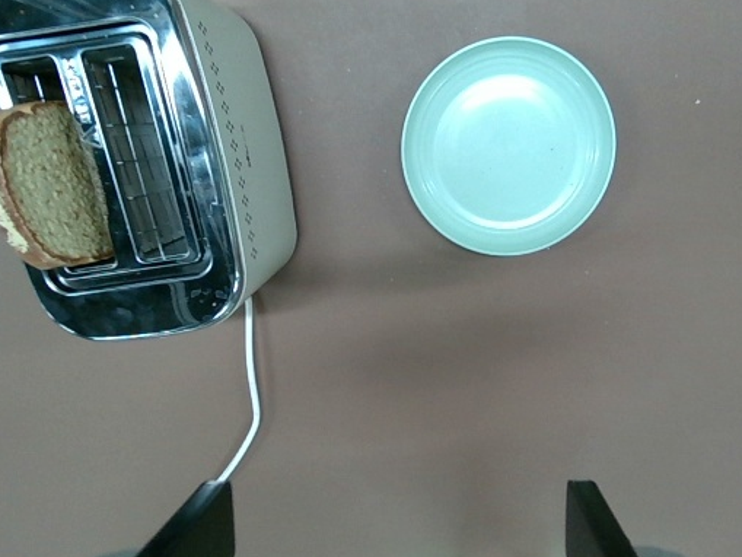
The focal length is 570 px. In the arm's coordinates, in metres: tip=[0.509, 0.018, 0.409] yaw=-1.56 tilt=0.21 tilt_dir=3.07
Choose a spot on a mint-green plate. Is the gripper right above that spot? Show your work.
Mint-green plate: at (509, 126)
Going straight down, the gripper lands at: (433, 224)
Error right in the image: about 0.074 m
Error up in the image: about 0.089 m
Image right, in the arm's axes = (cos(yaw), sin(yaw)) = (cos(-1.56), sin(-1.56)) = (0.011, -1.000)
Image up, in the arm's axes = (-sin(yaw), cos(yaw)) = (1.000, 0.011)
Move = error right * image right + error up * image up = 0.074 * (0.011, -1.000) + 0.089 * (1.000, 0.011) = (0.090, -0.073) m
Target = tip + move = (0.509, 0.018) + (0.090, -0.073) = (0.599, -0.055) m
Length of the move = sqrt(0.090^2 + (-0.073)^2) = 0.116 m
Lined up (within 0.02 m)? 0.116 >= 0.02, so no
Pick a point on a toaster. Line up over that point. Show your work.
Toaster: at (156, 67)
Going straight down, the gripper lands at: (433, 224)
Error right in the image: about -0.169 m
Error up in the image: about 0.137 m
Image right, in the arm's axes = (cos(yaw), sin(yaw)) = (cos(-1.56), sin(-1.56)) = (0.011, -1.000)
Image up, in the arm's axes = (-sin(yaw), cos(yaw)) = (1.000, 0.011)
Move = error right * image right + error up * image up = -0.169 * (0.011, -1.000) + 0.137 * (1.000, 0.011) = (0.135, 0.171) m
Target = tip + move = (0.509, 0.018) + (0.135, 0.171) = (0.644, 0.189) m
Length of the move = sqrt(0.135^2 + 0.171^2) = 0.218 m
Already lined up (within 0.02 m)? 0.218 >= 0.02, so no
